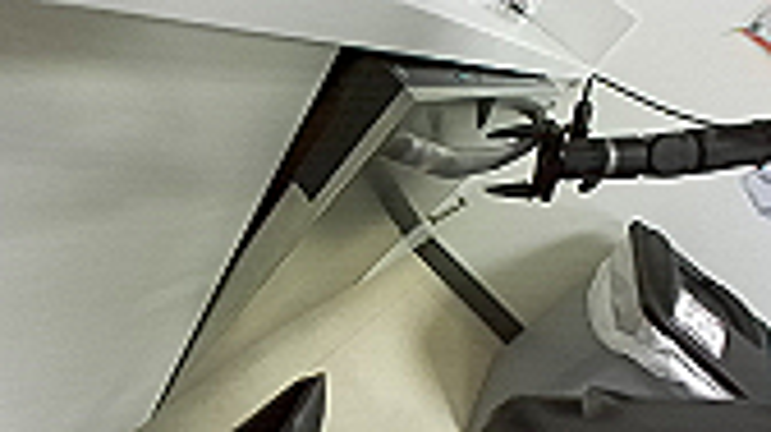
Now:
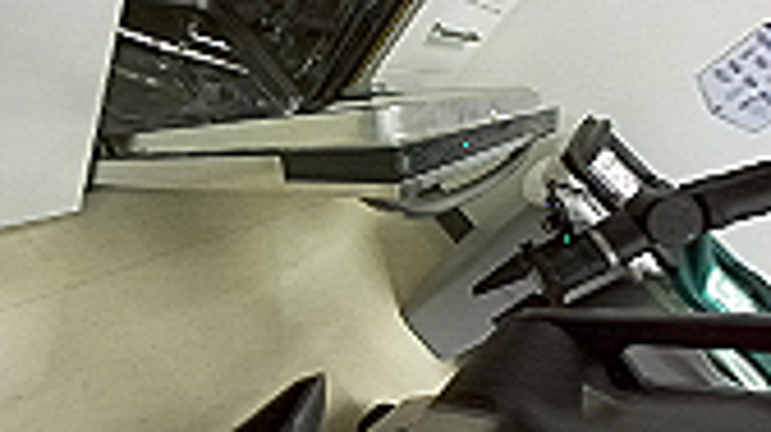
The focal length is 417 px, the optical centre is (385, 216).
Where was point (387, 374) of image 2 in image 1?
out of view
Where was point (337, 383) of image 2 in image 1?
out of view
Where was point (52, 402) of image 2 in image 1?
out of view
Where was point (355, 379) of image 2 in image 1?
out of view
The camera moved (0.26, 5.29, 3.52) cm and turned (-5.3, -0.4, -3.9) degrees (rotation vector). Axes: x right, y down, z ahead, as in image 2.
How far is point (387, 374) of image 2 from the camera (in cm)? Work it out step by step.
Match in image 1: out of view, so can't triangulate
Estimated depth ≈ 110.0 cm
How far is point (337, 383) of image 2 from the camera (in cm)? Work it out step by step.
Match in image 1: out of view, so can't triangulate
Estimated depth ≈ 99.9 cm
